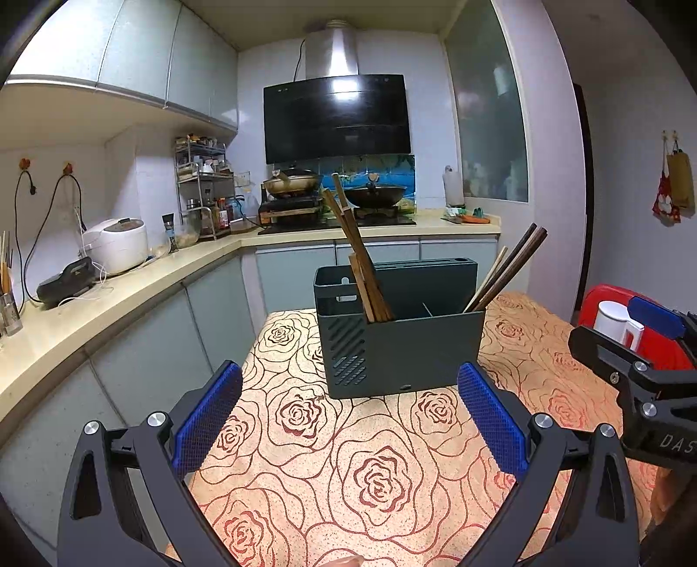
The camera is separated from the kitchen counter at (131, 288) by 55.5 centimetres.
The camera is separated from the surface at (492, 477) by 19.4 centimetres.
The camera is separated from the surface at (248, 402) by 33.8 centimetres.
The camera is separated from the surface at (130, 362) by 47.1 centimetres.
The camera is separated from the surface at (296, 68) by 126.4 centimetres.
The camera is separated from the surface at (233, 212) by 144.5 centimetres.
